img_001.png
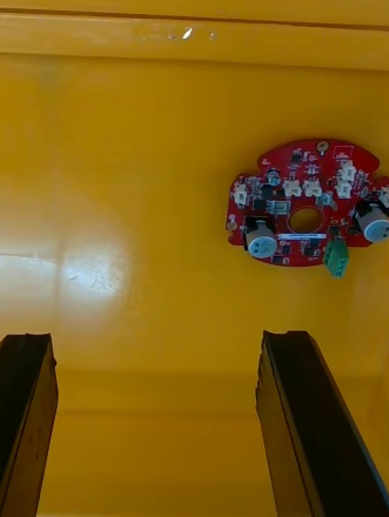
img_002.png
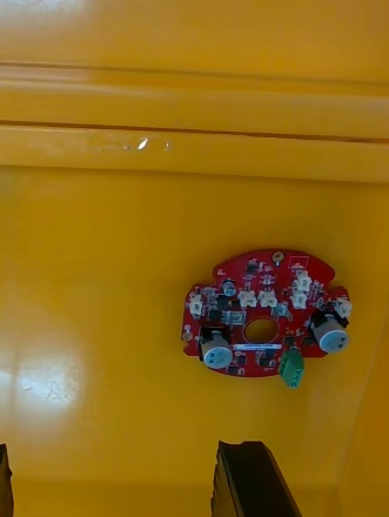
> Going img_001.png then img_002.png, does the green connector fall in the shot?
yes
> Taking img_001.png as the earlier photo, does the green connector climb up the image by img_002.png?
no
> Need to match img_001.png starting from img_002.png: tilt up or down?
down
